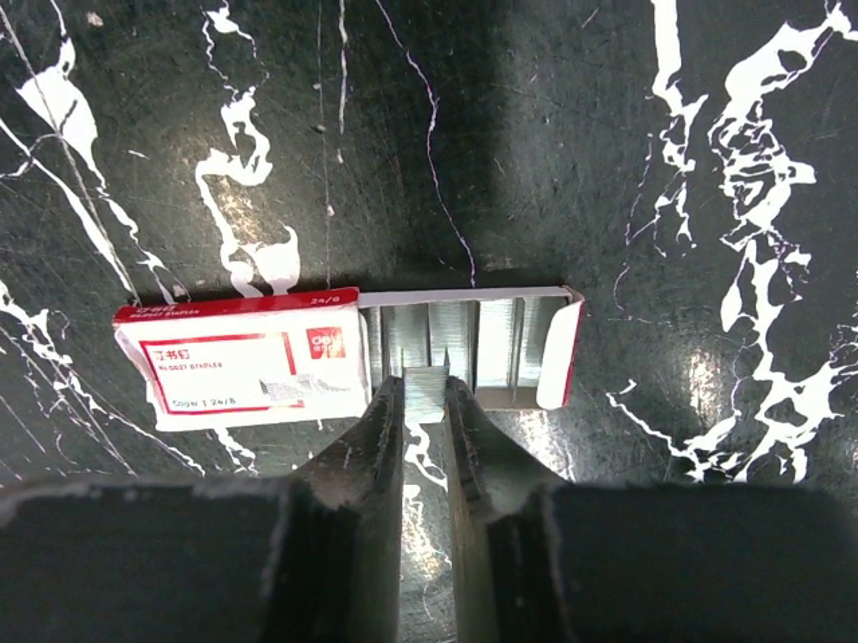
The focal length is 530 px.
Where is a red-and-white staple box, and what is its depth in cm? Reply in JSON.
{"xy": [241, 365], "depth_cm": 15.1}
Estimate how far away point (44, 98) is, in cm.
12.4
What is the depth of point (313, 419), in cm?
17.7
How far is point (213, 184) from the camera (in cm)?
13.6
